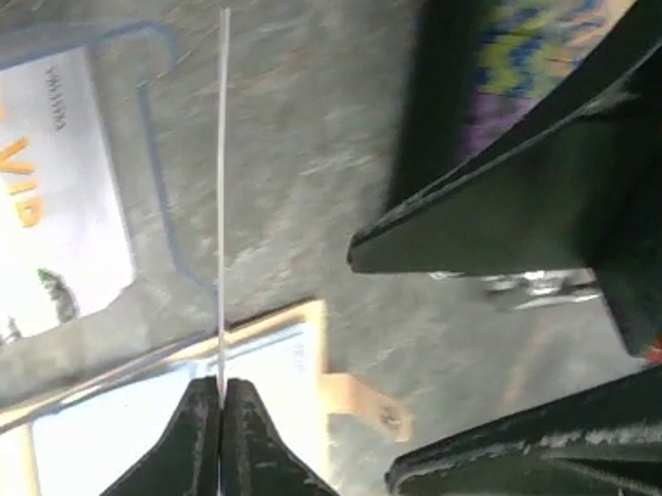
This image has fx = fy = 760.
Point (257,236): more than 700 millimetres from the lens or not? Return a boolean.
false
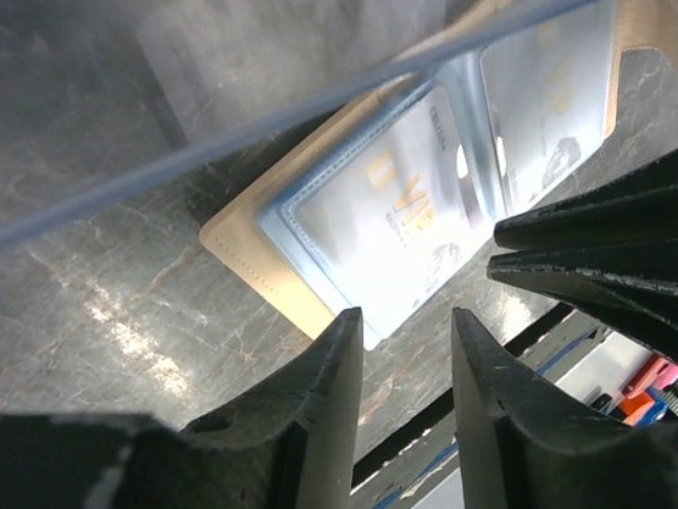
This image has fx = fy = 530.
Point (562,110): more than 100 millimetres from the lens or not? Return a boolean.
true
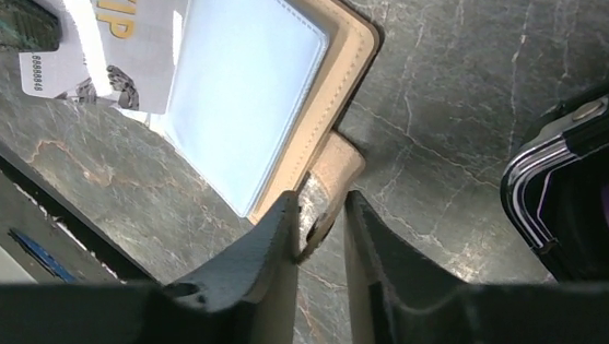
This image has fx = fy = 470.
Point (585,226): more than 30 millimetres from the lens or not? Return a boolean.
true
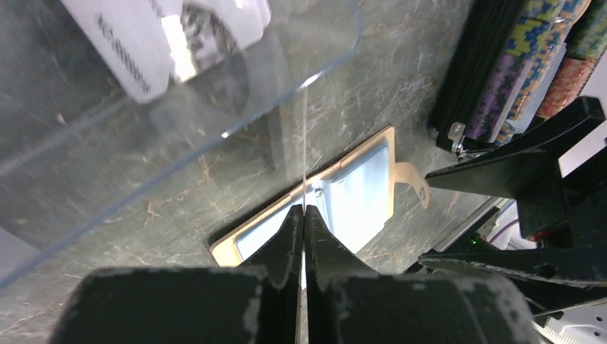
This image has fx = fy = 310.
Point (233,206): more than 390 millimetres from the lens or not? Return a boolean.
false
